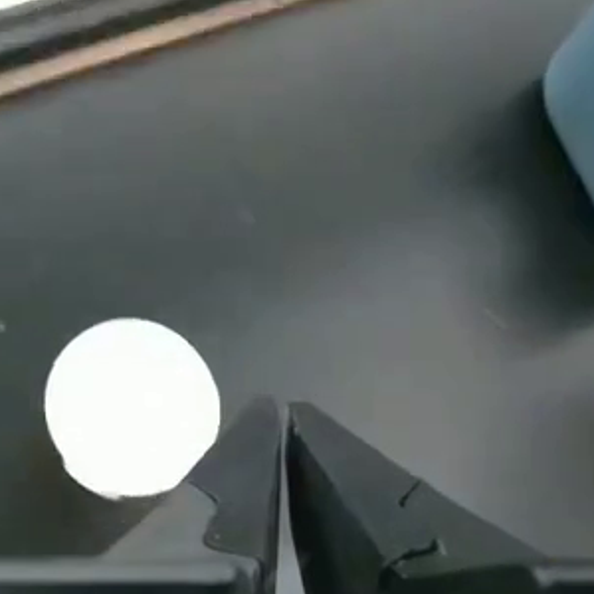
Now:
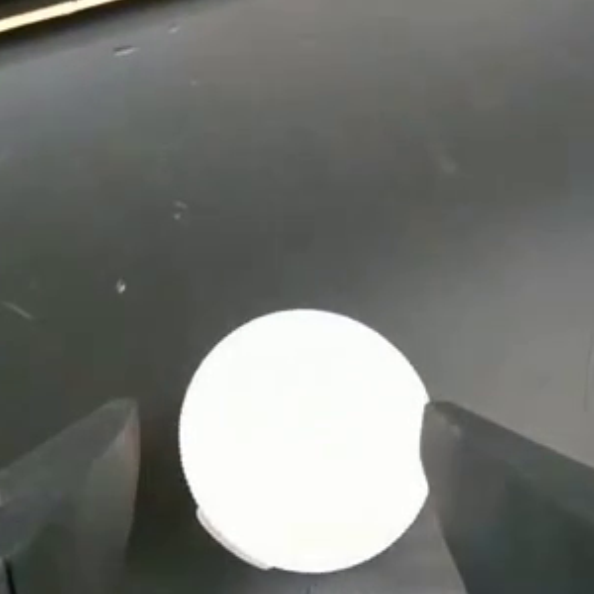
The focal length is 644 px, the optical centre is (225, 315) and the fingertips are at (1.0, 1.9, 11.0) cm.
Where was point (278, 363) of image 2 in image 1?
[112, 362]
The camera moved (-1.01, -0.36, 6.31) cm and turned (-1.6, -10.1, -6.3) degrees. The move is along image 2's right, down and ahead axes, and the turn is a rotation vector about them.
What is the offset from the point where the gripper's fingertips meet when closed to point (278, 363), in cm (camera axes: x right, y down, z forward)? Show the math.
Same point in image 1: (112, 362)
Lens distortion: small
Corrected for the turn = (112, 362) rotated by (1.6, 10.1, 6.3) degrees = (223, 337)
Shift in x = 223 - 278 = -55 px
Pixels from centre = 223 - 225 = -2 px
Depth = (focal length × move right - pixels from centre × move ahead) / shift = (644 × (-1.01) - (-2) × 6.31) / (-55) = (-650.44 - (-12.62)) / (-55) = -637.82 / (-55) = 11.6 cm
Right of the camera = (x - centre x) × depth / focal length = (278 - 225) × 11.6 / 644 = 1.0 cm
Down from the camera = (y - centre y) × depth / focal length = (363 - 315) × 11.6 / 644 = 0.9 cm
Offset = (right, down, depth) - fingertips = (1.0, 0.9, 11.6) - (1.0, 1.9, 11.0) = (0.0, -1.0, 0.6) cm
Is that point where the fingertips would close? maybe
